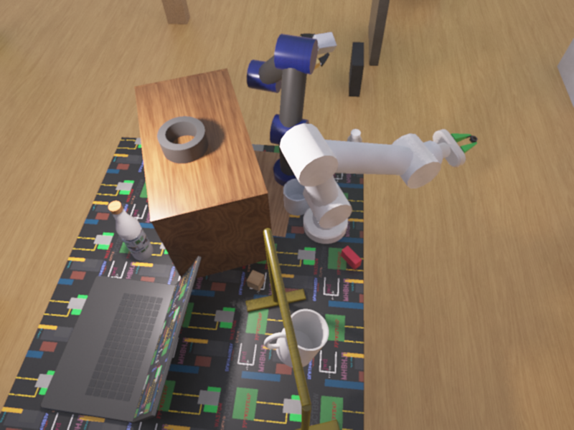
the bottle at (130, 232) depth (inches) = 44.0
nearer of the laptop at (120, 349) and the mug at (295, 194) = laptop
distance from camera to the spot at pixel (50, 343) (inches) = 43.3
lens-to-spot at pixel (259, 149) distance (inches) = 57.7
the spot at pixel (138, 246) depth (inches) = 46.2
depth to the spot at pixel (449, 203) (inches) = 81.1
